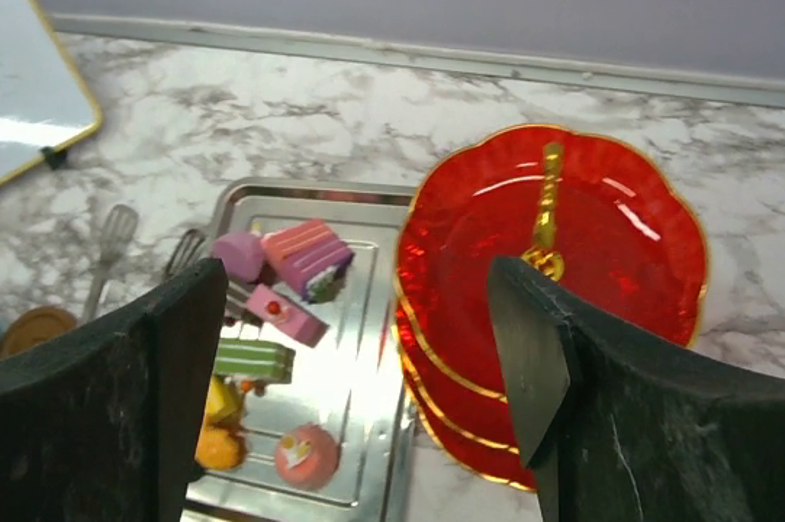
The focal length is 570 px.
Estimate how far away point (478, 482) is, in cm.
48.2
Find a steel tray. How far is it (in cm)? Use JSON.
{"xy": [346, 389], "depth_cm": 53.8}
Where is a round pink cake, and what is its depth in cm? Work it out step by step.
Location: (308, 450)
Edges: (281, 440), (332, 473)
Apparent span = √((332 − 281)² + (473 − 440)²) = 61 px
Real span ≈ 5.4 cm
Depth = focal length × real span / apparent span = 570 × 5.4 / 61 = 50.5 cm
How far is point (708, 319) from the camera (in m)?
0.491
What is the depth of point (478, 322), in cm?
30.2
